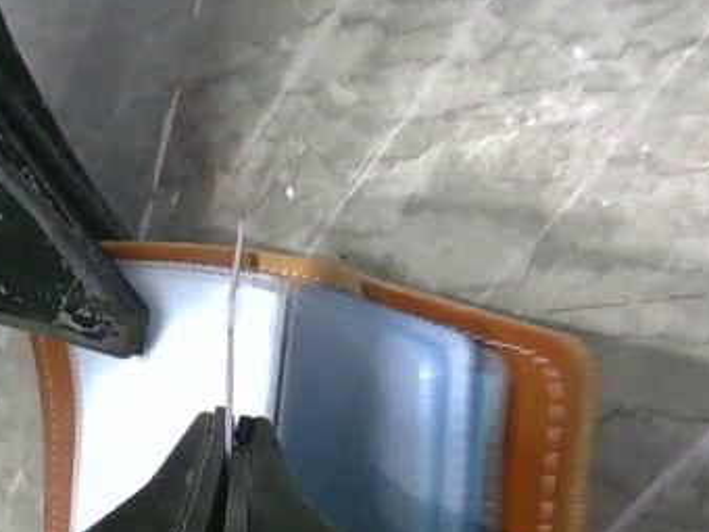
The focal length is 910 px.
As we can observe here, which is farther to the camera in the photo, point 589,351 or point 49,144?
point 49,144

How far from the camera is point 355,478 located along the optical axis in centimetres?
14.5

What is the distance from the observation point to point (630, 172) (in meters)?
0.14

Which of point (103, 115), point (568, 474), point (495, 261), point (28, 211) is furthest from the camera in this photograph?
point (103, 115)

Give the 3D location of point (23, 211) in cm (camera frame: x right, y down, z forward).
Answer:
(-6.8, -1.1, 18.2)

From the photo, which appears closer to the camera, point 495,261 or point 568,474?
point 568,474

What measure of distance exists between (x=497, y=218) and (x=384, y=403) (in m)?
0.04

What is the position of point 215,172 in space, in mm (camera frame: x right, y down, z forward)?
(-31, -21, 201)

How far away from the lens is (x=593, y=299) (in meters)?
0.14

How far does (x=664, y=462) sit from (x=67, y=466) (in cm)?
13.8

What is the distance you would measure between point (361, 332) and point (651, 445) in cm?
4.7

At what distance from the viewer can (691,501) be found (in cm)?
13.4

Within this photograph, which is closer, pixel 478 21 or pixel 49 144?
pixel 478 21

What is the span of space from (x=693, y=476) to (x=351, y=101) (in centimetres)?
9.0

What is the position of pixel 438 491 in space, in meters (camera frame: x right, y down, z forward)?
(0.012, 0.034, 0.135)

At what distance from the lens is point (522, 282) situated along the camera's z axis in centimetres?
15.2

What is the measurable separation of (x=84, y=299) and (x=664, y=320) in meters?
0.12

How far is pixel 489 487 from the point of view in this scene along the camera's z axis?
13.5 cm

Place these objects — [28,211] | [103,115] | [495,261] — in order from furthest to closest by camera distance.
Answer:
[103,115]
[28,211]
[495,261]

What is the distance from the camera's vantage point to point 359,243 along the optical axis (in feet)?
0.57

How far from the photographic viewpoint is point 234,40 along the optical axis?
199 mm

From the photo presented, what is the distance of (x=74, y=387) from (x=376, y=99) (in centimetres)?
9.8

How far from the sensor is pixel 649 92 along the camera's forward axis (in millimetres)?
141
